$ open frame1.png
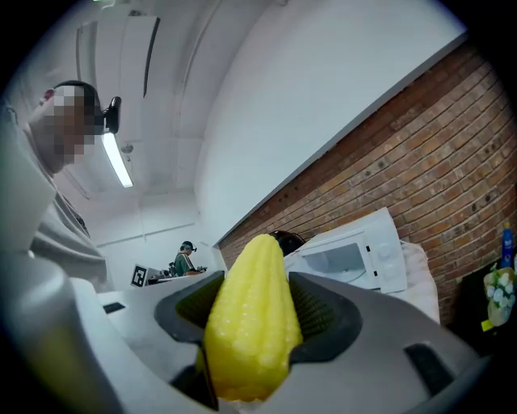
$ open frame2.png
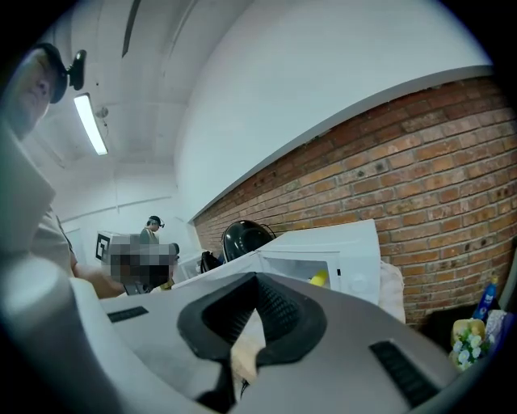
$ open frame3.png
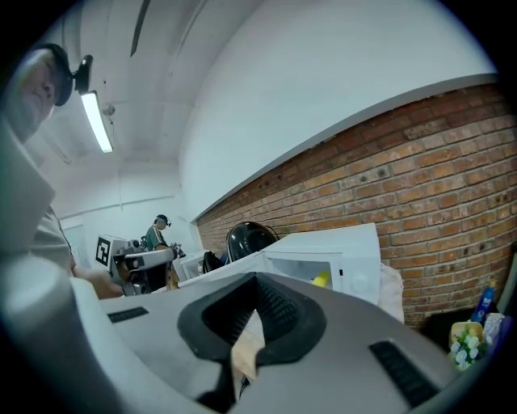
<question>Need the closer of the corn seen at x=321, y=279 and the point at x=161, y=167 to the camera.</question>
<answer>The corn seen at x=321, y=279</answer>
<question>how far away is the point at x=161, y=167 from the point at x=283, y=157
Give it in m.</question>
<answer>3.135 m</answer>
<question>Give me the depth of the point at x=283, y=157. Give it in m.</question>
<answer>0.585 m</answer>
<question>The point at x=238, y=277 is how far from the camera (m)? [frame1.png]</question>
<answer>0.090 m</answer>
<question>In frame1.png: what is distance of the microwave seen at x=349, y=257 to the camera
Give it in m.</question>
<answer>0.558 m</answer>
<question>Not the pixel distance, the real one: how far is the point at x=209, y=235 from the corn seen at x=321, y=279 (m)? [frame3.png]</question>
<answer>1.998 m</answer>
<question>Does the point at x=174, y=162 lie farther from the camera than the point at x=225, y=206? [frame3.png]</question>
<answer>Yes</answer>
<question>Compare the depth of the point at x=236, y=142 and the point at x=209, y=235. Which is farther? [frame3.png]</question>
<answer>The point at x=209, y=235</answer>
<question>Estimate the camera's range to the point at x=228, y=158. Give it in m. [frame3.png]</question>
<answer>0.905 m</answer>
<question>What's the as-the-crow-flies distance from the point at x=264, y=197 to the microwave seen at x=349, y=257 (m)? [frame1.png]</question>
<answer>0.700 m</answer>
